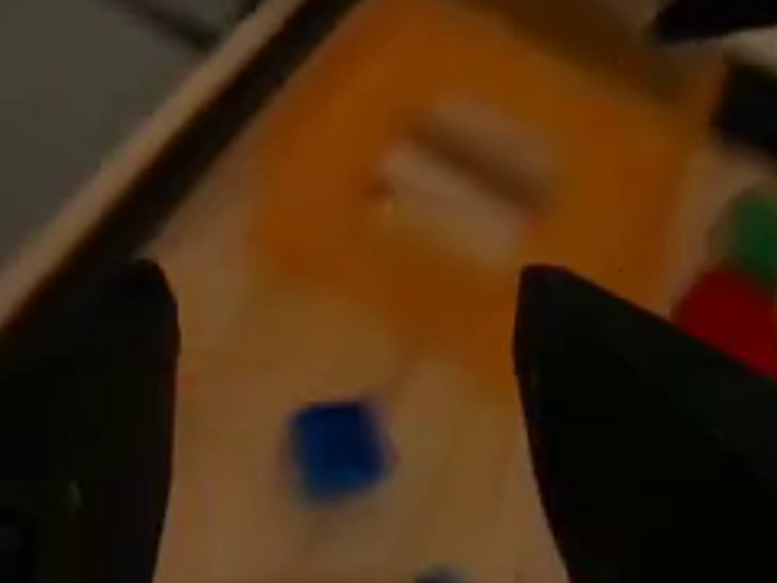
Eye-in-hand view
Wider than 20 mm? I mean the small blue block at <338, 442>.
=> yep
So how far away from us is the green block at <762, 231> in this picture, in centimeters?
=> The depth is 57.1 cm.
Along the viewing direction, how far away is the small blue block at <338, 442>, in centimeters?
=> Its depth is about 41.3 cm.
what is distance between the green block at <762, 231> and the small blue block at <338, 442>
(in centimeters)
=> I get 29.9 cm.
